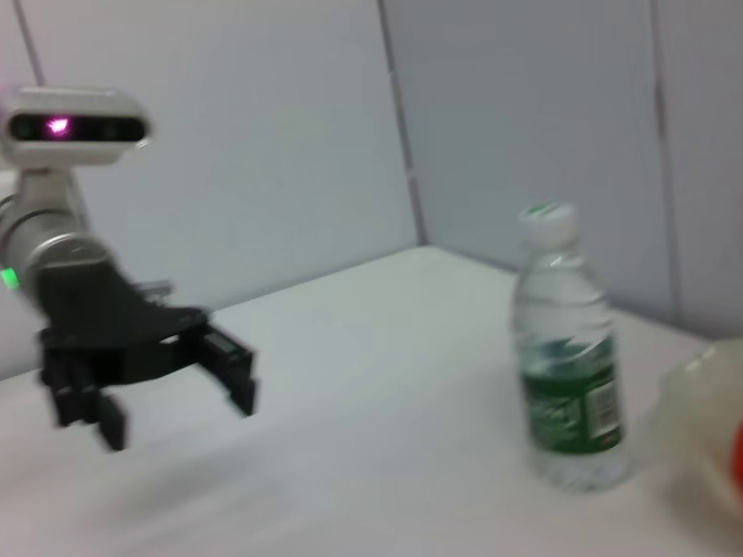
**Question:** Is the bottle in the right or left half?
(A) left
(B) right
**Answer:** B

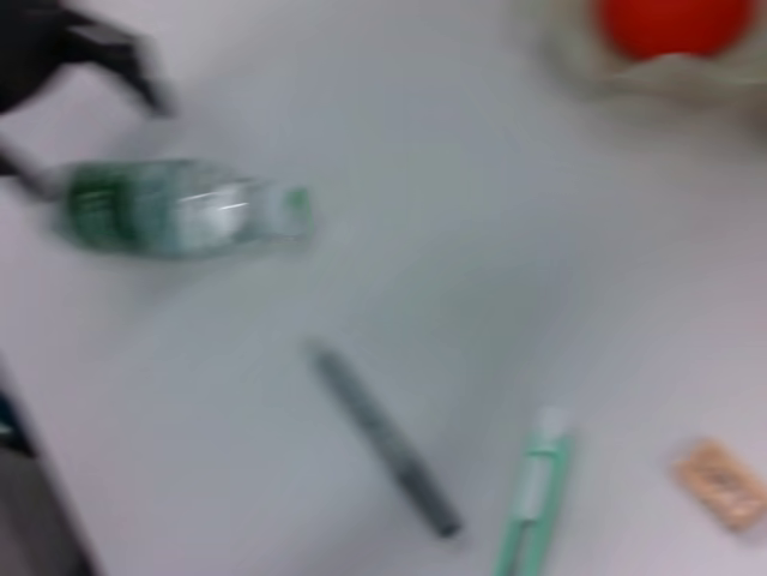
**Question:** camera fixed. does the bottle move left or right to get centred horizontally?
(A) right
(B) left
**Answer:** A

